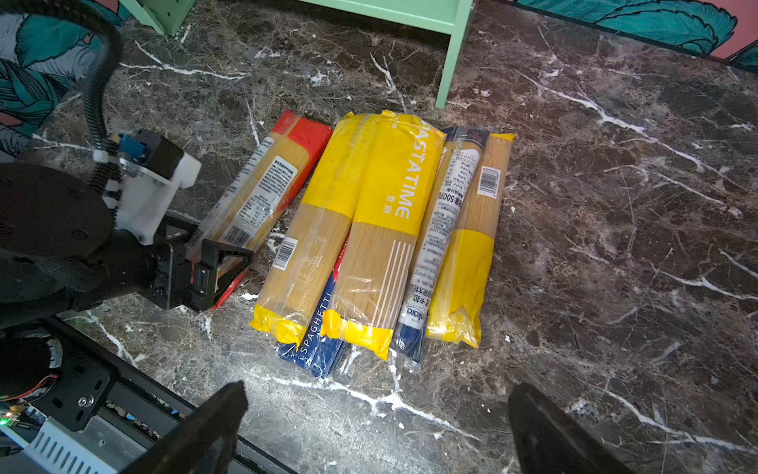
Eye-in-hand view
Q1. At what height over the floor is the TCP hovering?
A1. Roughly 10 inches.

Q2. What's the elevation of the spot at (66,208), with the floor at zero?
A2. Roughly 8 inches.

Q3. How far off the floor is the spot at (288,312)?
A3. Roughly 2 inches.

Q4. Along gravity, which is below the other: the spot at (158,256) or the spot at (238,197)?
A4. The spot at (238,197).

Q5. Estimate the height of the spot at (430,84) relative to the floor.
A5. Roughly 0 inches.

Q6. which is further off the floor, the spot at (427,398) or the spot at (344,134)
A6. The spot at (344,134).

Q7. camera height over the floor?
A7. Roughly 14 inches.

